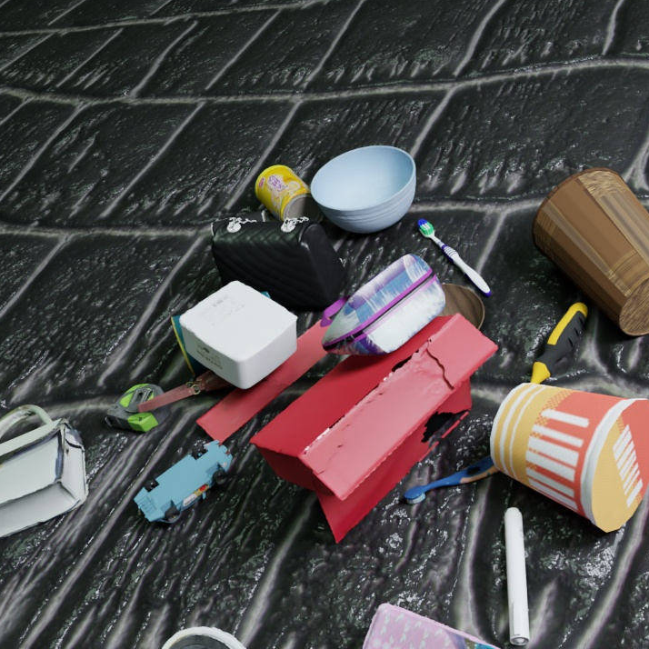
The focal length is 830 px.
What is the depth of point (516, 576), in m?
0.754
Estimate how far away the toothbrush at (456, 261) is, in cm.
110.0
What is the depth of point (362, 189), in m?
1.144
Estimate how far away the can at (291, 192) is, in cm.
122.7
